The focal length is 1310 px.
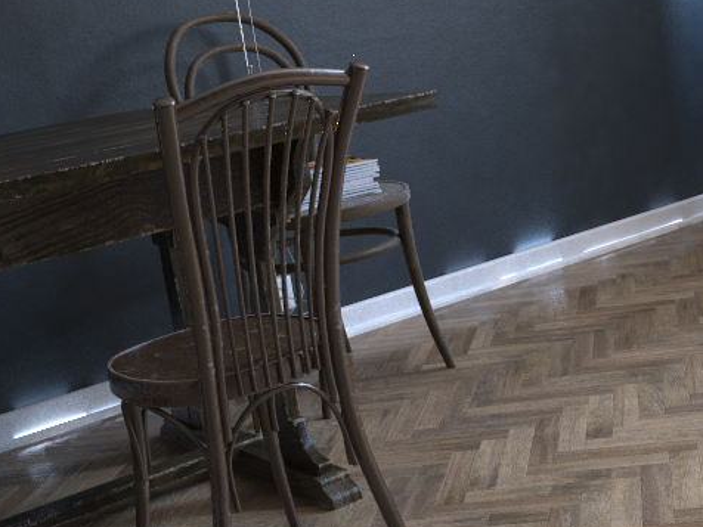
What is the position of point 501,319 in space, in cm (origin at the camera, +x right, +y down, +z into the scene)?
(40, 15, 351)

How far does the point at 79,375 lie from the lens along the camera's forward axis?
323 cm

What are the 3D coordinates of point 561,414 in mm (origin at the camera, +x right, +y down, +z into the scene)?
(433, 309, 2688)

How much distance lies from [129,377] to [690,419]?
114 cm

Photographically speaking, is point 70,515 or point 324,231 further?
point 70,515

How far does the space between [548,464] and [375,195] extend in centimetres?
85

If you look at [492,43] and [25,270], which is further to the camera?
[492,43]

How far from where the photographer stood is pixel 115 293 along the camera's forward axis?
3.27 metres

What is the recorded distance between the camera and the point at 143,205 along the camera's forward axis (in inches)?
86.8

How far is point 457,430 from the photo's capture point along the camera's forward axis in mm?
2704

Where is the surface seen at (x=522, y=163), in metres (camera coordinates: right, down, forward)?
(0.52, -0.30, 3.94)

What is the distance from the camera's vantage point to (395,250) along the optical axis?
12.2ft

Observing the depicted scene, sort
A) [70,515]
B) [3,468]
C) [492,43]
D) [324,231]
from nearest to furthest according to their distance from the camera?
[324,231] < [70,515] < [3,468] < [492,43]

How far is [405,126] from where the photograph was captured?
12.1 feet

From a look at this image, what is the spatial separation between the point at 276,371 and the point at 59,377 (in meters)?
1.43

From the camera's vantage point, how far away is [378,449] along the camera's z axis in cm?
267

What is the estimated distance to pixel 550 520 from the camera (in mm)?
2184

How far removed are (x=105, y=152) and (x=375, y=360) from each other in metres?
1.44

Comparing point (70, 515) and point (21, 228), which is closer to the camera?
point (21, 228)

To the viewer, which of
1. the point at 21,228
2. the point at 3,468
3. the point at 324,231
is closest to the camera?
the point at 324,231

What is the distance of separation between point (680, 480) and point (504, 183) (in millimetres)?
1770

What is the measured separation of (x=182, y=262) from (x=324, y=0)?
1873mm

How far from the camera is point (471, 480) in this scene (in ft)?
7.94
